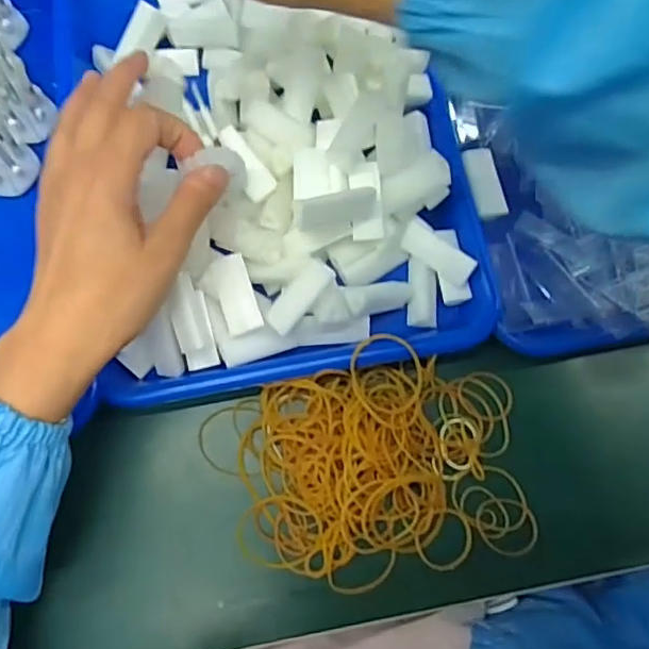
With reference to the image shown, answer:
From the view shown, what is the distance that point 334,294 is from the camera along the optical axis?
0.337 metres

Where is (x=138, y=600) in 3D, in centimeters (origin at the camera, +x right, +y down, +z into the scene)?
(-10.4, 15.5, 33.8)

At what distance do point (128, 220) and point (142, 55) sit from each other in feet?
0.353

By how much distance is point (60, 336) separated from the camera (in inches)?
10.08

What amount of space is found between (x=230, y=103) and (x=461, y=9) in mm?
215

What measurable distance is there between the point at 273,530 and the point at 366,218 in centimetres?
18.8

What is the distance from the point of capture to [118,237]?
0.264 metres

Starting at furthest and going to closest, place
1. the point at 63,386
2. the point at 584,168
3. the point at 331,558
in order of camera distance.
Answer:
the point at 331,558, the point at 63,386, the point at 584,168

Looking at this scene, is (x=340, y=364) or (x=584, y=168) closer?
(x=584, y=168)

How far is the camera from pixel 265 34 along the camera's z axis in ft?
1.312

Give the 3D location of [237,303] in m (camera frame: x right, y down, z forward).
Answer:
(-0.050, -0.012, 0.338)

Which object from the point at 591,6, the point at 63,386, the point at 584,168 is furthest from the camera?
the point at 63,386

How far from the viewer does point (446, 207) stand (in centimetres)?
38.0

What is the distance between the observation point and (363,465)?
33.6 centimetres

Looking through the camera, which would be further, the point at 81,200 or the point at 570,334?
the point at 570,334

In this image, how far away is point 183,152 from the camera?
0.303 m

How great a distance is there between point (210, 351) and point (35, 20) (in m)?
0.283

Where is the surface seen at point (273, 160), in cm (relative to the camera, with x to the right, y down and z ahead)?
(-3.1, -10.0, 35.7)

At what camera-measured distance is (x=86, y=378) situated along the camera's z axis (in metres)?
0.262

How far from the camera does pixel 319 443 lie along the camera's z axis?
34.3cm

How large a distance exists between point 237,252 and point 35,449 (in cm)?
15.0

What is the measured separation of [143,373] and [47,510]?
105mm
